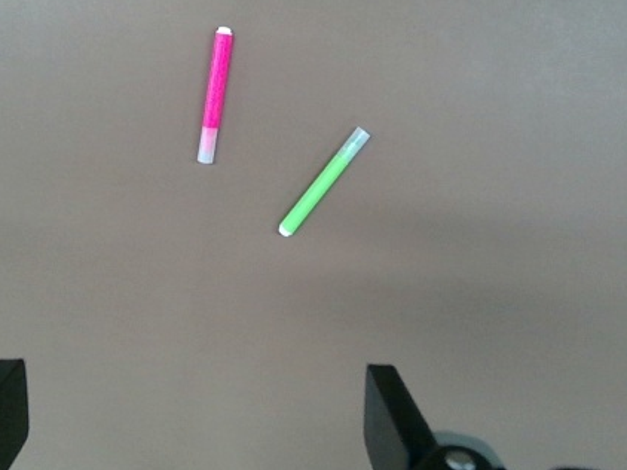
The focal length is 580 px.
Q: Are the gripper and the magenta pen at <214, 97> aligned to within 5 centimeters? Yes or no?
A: no
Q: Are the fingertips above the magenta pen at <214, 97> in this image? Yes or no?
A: no
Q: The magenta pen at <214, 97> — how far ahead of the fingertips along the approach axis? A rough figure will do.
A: about 41 centimeters
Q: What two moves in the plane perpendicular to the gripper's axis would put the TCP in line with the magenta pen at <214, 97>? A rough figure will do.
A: 1 centimeter to the left, 8 centimeters up
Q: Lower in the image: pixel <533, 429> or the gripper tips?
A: pixel <533, 429>
